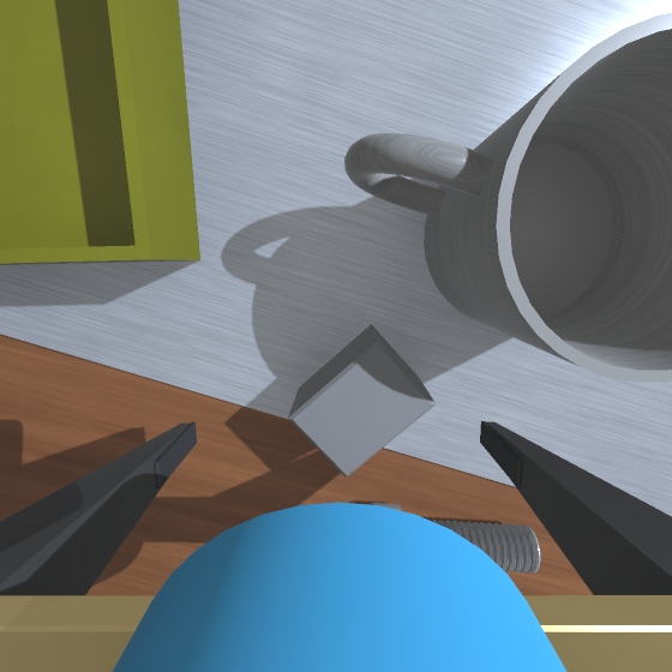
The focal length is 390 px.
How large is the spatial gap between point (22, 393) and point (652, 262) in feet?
0.887

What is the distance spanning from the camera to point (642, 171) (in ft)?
0.449

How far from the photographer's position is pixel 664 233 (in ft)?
0.443

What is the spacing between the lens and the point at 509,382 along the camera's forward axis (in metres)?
0.179

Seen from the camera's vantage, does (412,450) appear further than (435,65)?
Yes

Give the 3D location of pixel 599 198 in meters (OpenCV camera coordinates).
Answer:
(0.107, -0.056, 0.159)

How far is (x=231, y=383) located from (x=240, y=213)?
76mm

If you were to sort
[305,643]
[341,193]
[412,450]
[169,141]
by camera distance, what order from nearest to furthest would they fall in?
1. [305,643]
2. [169,141]
3. [341,193]
4. [412,450]

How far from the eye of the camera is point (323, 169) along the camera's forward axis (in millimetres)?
163

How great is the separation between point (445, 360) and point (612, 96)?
0.352ft

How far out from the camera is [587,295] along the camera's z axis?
0.162 meters

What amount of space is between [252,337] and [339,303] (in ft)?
0.138

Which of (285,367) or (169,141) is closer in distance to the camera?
(169,141)

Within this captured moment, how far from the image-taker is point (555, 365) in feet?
0.580

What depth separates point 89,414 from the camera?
0.615 ft

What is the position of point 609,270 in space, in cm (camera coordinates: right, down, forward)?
(11.1, -2.6, 15.9)

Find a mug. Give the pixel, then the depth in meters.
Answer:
(561, 210), 0.161 meters

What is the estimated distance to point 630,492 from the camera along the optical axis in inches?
7.38

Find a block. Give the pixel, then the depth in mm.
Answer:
(359, 401), 141 mm
